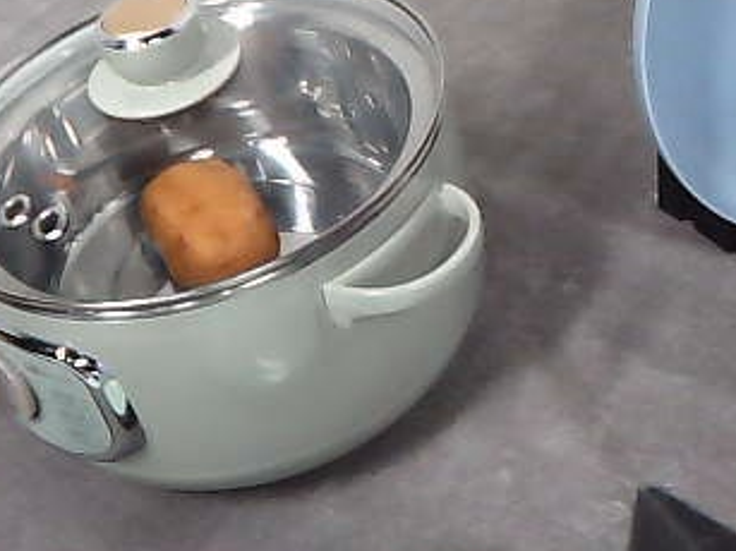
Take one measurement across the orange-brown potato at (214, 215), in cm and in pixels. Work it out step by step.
Physical size ≈ 5.6 cm
Edge pixels: (155, 245), (258, 194)
Size in the image = √((258 - 155)² + (245 - 194)²) = 115 px
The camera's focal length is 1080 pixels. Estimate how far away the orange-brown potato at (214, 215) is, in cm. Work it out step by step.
Distance = focal length × physical size / size in the image = 1080 × 5.6 / 115 = 52.6 cm
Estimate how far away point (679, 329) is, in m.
0.511
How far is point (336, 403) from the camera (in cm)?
45.6
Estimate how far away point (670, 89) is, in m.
0.483
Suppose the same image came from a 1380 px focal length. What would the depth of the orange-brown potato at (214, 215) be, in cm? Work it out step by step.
Distance = focal length × physical size / size in the image = 1380 × 5.6 / 115 = 67.2 cm
